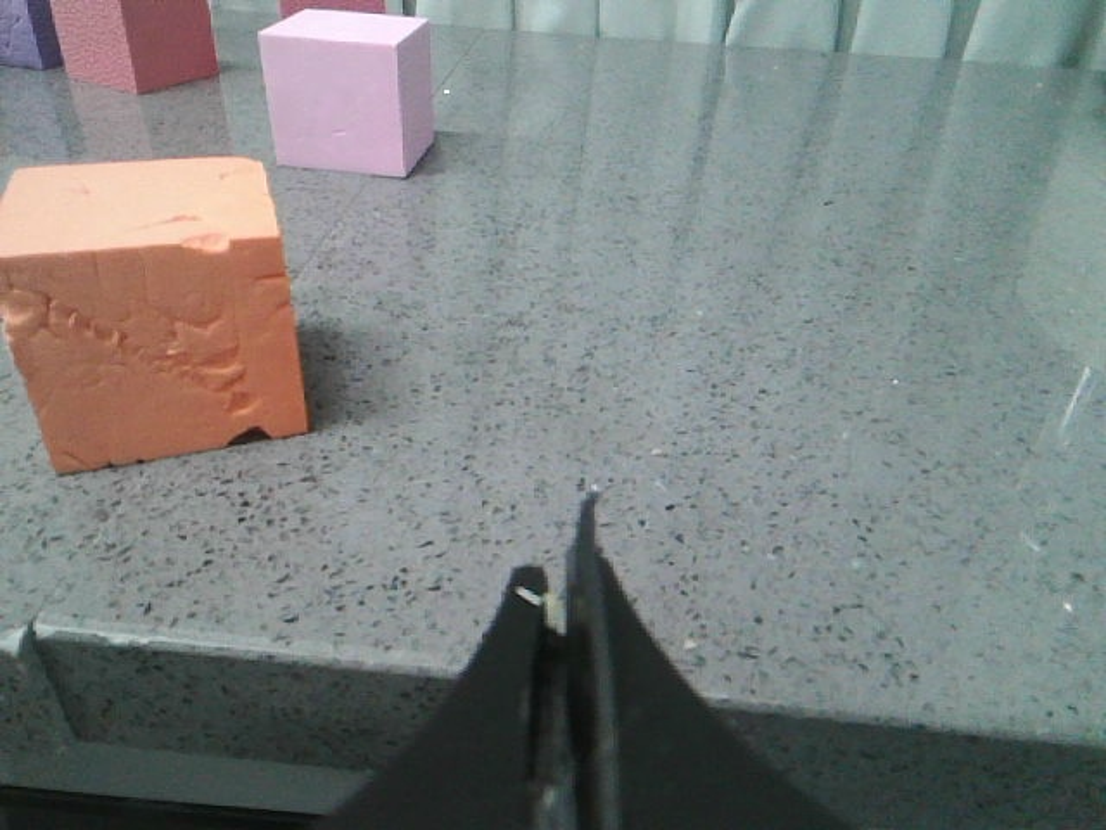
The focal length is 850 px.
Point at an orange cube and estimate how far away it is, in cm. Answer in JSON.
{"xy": [151, 306], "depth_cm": 20.2}
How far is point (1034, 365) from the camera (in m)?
0.286
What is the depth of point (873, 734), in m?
0.170
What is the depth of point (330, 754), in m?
0.185
